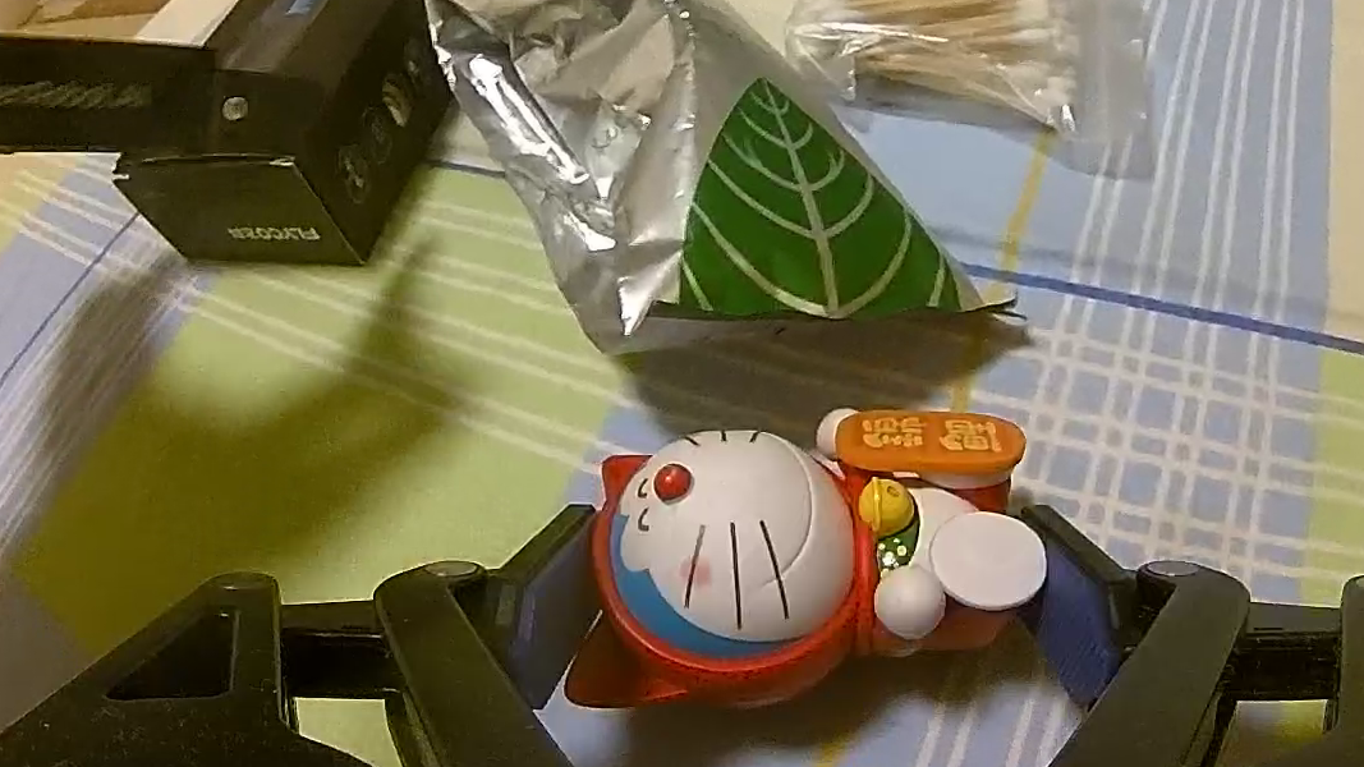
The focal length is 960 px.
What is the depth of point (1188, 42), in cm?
25.3
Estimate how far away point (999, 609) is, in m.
0.113
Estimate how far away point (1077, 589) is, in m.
0.107
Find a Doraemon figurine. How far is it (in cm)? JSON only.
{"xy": [751, 561], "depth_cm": 11.4}
